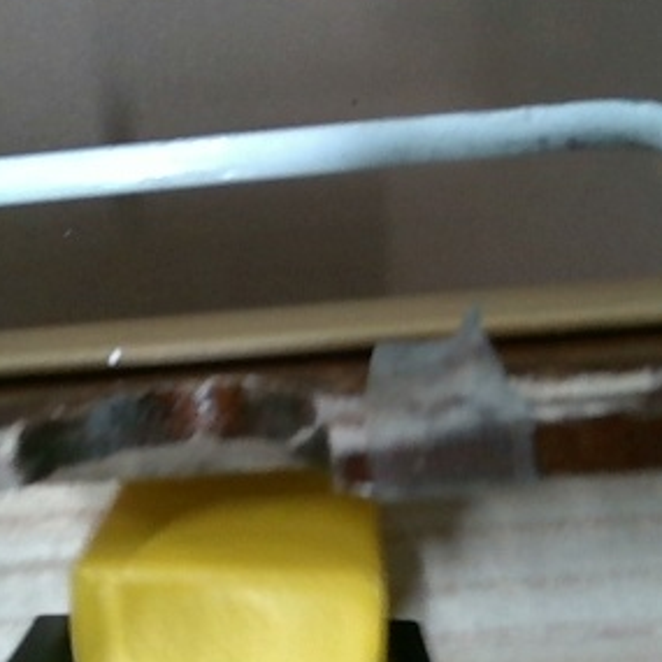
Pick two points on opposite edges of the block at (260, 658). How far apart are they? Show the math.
True size ≈ 4.9 cm
Opposite edges: (75, 658), (386, 658)
Size in the image = 386 - 75 = 311 px
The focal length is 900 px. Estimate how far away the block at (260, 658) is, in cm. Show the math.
Distance = focal length * true size / size in the image = 900 * 4.9 / 311 = 14.2 cm
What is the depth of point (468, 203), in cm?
28.5
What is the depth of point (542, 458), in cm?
11.1
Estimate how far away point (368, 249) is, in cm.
29.0
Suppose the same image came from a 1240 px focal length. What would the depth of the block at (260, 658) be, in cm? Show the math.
Distance = focal length * true size / size in the image = 1240 * 4.9 / 311 = 19.5 cm
